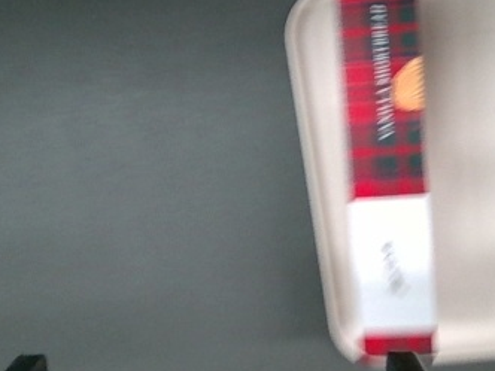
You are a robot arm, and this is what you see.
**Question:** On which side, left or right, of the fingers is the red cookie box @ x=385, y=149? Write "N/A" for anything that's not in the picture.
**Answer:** Right.

